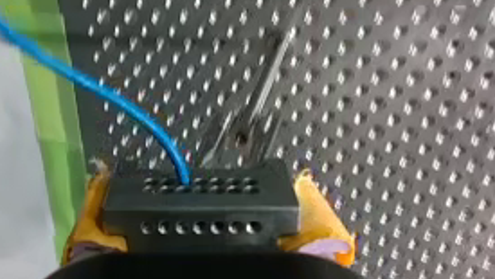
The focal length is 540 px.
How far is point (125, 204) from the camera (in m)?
0.112
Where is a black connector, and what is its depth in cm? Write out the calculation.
Location: (200, 213)
Endpoints: (105, 206), (297, 204)
Size in pixels = √((297 - 105)² + (206 - 204)²) = 192 px
Physical size ≈ 4.0 cm
Depth = focal length · physical size / size in pixels = 540 · 4.0 / 192 = 11.2 cm
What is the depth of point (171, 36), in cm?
36.2
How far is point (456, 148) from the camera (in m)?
0.347
